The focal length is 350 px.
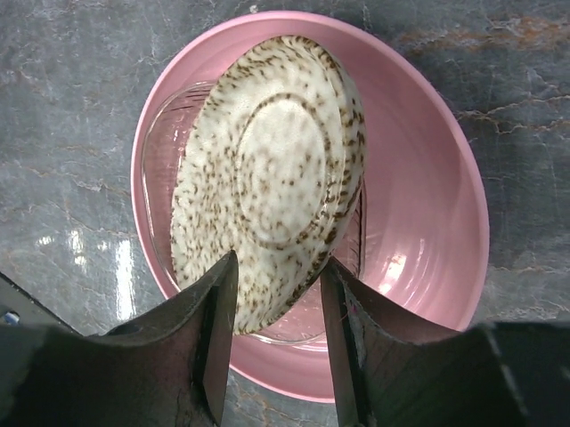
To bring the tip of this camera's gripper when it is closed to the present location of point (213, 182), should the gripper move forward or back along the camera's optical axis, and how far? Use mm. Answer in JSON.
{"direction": "forward", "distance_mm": 40}

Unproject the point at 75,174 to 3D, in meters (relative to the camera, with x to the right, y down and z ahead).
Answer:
(-0.179, -0.034, 0.297)

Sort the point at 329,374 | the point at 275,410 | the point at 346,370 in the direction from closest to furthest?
the point at 346,370 < the point at 329,374 < the point at 275,410

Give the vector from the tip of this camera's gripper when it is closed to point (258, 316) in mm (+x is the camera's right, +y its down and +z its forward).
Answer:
(-9, 23, 1)

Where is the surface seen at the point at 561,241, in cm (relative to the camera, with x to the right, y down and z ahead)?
(11.3, 1.1, 14.0)

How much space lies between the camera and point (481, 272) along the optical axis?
0.13m

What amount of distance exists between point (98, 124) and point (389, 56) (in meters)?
0.23

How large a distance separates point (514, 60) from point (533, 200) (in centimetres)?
5.6

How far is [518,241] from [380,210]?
5.9 cm

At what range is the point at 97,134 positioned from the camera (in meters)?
0.27

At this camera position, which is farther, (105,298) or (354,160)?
(105,298)

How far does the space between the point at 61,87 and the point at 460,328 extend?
31.8 cm

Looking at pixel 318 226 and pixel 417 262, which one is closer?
pixel 318 226

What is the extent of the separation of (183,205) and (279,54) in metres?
0.11

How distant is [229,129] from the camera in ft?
0.56

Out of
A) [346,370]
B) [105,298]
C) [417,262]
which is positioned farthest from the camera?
[105,298]

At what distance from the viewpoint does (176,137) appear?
20.4 cm

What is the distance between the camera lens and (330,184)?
0.12 metres

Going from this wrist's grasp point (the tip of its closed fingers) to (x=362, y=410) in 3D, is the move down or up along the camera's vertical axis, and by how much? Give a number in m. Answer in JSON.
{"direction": "down", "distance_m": 0.021}

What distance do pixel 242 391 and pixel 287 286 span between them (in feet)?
0.56

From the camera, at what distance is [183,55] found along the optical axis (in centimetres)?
17.3

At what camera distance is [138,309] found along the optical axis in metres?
0.30

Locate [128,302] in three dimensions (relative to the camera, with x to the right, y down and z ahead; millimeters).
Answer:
(-138, 78, 308)

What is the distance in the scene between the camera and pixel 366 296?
0.10 meters

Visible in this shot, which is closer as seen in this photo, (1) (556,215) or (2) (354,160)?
(2) (354,160)

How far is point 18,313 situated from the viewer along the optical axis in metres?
0.44

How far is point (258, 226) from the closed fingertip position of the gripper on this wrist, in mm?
19
